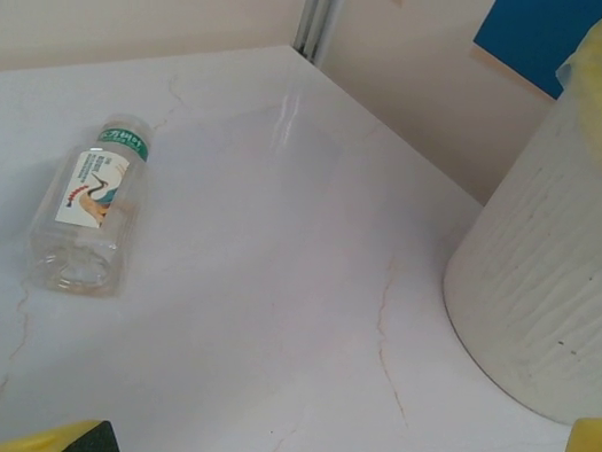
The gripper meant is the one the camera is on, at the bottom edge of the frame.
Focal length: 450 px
Should the hand be moved left or right to match up with the bottle @ [88, 209]? left
Still short of the bottle @ [88, 209] after the jaws advance 100 millimeters straight ahead? yes
